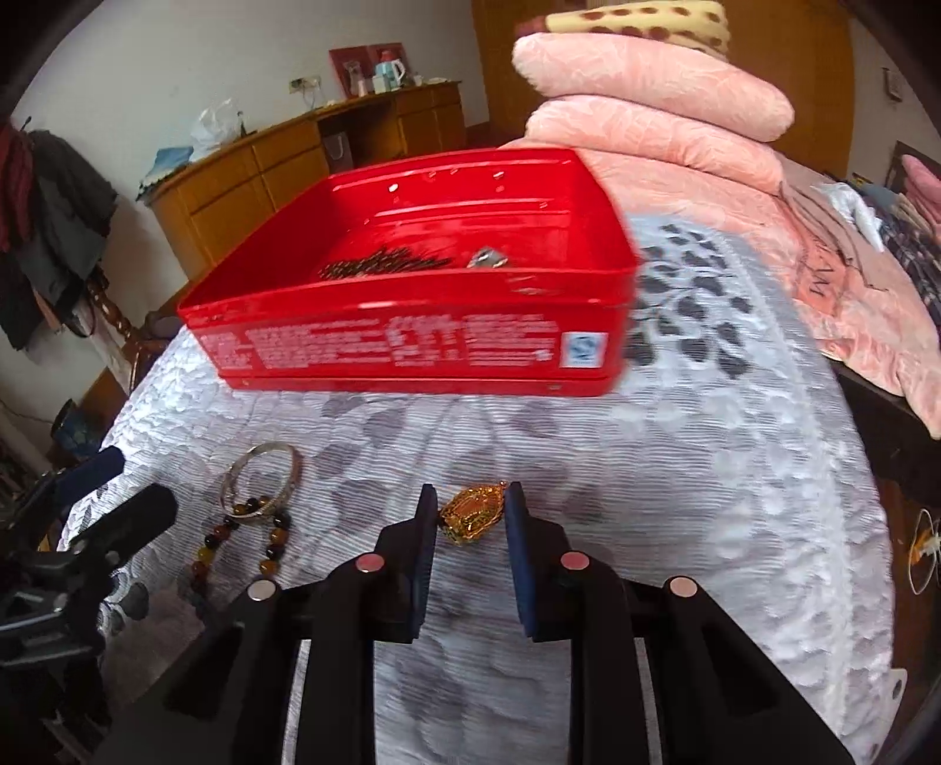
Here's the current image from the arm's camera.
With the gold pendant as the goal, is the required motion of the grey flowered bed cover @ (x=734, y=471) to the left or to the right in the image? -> left
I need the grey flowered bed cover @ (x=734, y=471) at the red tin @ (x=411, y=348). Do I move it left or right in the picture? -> left
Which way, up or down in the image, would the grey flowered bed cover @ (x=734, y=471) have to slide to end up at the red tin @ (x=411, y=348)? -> up
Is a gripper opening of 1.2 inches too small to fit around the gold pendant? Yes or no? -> No
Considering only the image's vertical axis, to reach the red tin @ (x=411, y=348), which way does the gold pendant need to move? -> up
